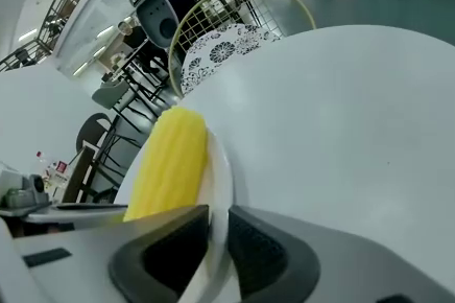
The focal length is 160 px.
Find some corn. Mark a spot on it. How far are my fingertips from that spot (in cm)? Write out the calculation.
Where the fingertips would meet: pixel (210, 205), depth ≈ 10.7 cm
Corn: pixel (168, 181), depth ≈ 11.9 cm
Forward = object depth - fingertip depth = 11.9 - 10.7 = 1.2 cm
Right of the fingertips ≈ -3.4 cm
Down from the fingertips ≈ -1.3 cm
Straight-line distance = √(forward² + right² + down²) = √(1.2² + (-3.4)² + (-1.3)²) = 3.8 cm
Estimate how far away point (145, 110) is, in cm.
243.0
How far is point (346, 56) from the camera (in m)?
0.128
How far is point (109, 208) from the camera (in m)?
0.126
